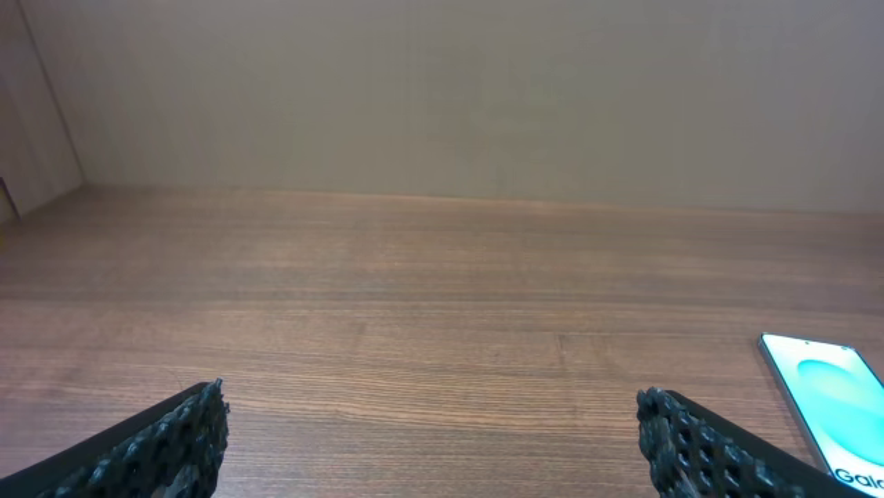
**Question:** To center the gripper on the phone, go left or right?
A. left B. right
**Answer:** B

**Question:** How far forward must the end effector still travel before its fingertips draw level with the phone?
A. 12 inches B. 7 inches C. 34 inches D. 20 inches
**Answer:** B

